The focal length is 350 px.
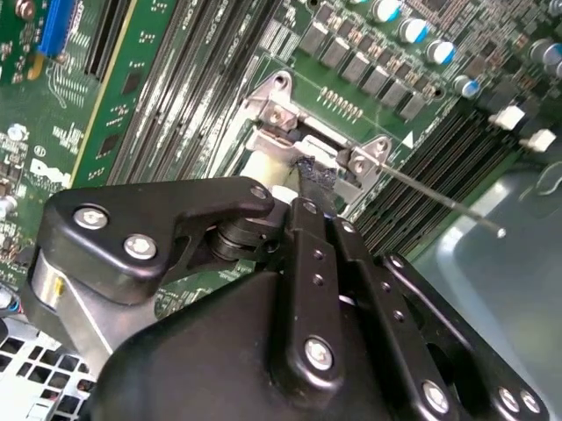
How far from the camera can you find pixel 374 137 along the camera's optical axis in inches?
6.39

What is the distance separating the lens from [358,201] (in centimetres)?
17.9

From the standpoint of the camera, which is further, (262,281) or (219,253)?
(219,253)

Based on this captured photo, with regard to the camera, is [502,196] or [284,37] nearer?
[284,37]

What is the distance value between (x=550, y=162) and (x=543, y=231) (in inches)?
1.29

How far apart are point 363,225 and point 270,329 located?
12.6 cm

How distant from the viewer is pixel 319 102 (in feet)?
0.503

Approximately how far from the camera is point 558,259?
0.450ft

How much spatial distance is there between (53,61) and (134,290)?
12.9cm

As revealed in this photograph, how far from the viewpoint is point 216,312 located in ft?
0.224

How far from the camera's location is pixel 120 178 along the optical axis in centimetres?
16.9

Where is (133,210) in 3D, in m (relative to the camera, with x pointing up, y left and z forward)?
(0.000, 0.032, 0.077)

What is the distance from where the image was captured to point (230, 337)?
0.065m

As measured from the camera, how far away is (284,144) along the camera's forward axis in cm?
15.7

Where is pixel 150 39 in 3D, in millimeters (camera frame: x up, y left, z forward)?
(63, 47, 127)

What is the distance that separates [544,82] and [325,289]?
14.5cm

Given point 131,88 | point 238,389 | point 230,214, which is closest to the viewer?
point 238,389

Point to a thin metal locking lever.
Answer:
(443, 200)
